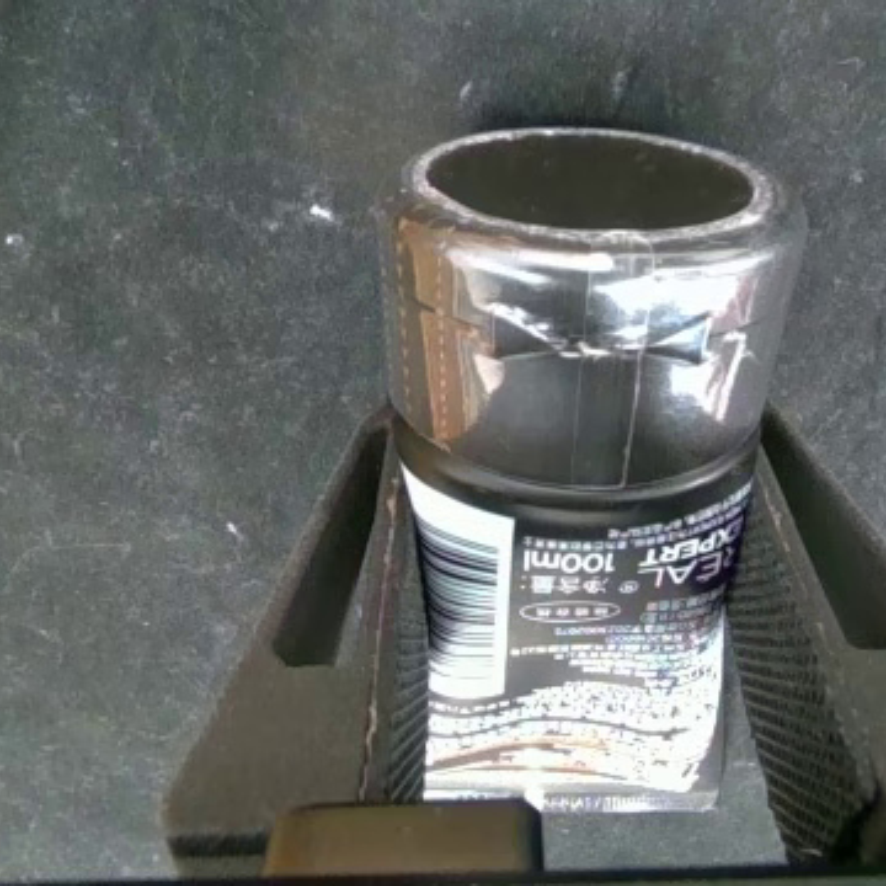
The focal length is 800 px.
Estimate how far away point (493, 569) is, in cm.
9.1
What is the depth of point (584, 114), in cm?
10.8
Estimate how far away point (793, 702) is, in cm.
7.9
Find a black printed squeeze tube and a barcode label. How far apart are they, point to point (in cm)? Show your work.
Black printed squeeze tube: at (591, 247), depth: about 7.1 cm
Barcode label: at (466, 532), depth: about 8.9 cm
Offset in the image plane: about 3.0 cm
Depth offset = 8.9 - 7.1 = 1.8 cm
Distance = sqrt(offset in the image plane^2 + depth offset^2) = sqrt(3.0^2 + 1.8^2) = 3.5 cm
